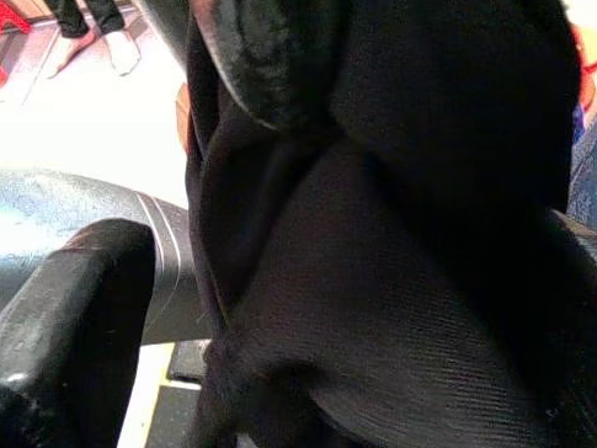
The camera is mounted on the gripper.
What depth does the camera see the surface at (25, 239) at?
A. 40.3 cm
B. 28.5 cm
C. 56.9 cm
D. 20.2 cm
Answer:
D
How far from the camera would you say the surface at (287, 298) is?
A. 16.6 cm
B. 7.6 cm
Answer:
B
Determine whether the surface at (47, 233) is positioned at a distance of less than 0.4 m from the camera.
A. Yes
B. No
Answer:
A
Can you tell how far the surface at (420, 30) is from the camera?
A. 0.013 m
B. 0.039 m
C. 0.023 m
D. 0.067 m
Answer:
D
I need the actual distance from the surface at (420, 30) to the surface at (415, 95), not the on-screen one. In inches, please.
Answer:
0.3 in
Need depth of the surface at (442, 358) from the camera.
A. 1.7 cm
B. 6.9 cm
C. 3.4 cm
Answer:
B
